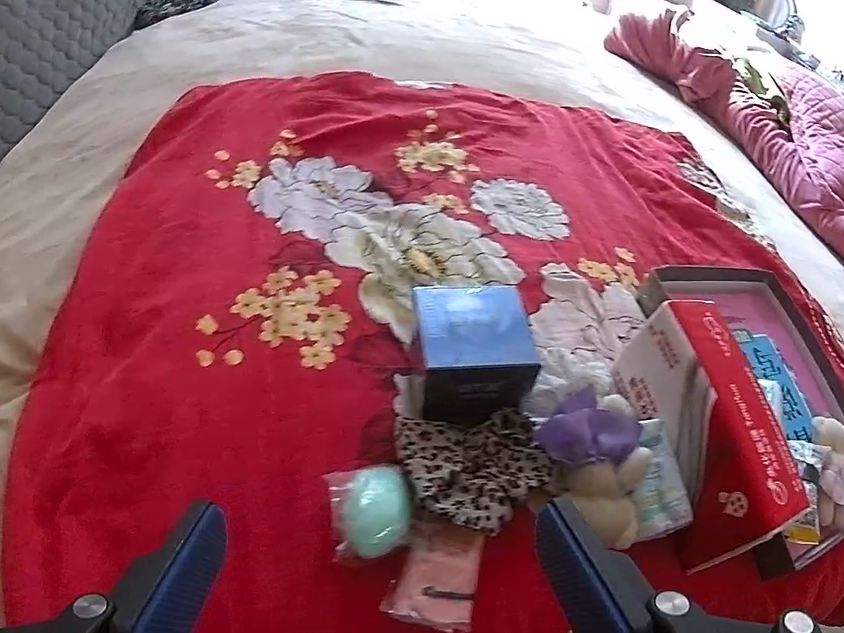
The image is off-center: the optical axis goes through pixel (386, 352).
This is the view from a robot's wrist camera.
1. pos of the leopard scrunchie relative to cam, x right, y down, z forward, in inches
2.1, 2.3, 11.5
2. Using a camera-centered coordinate system with x right, y down, z forward, where is the mint puff, in inches?
-0.1, 2.8, 10.0
3. Taking the camera as the origin, where is the little bear? Express it as x, y, z in inches along x right, y down, z forward.
5.2, 2.9, 10.6
